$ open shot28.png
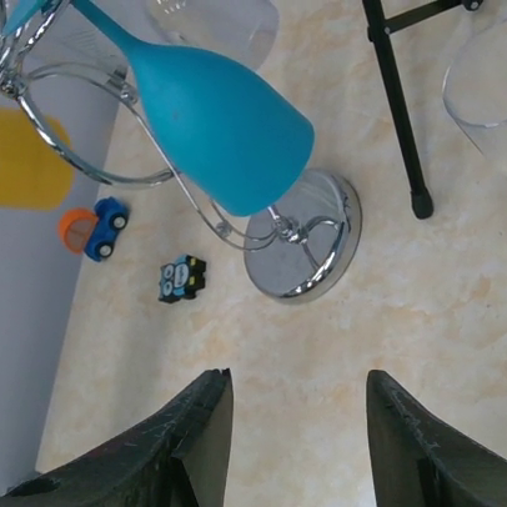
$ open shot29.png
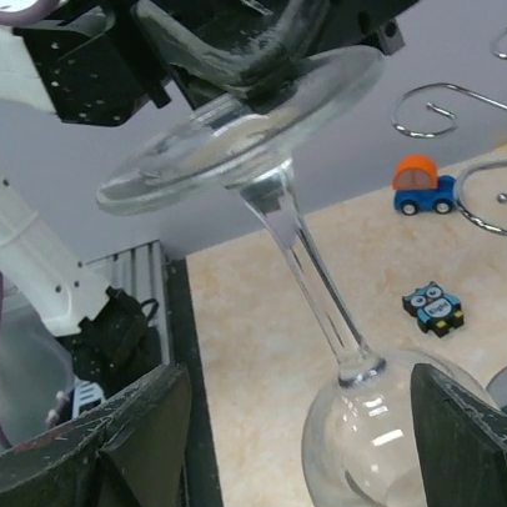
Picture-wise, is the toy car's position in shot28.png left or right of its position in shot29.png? left
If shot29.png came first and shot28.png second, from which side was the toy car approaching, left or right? right
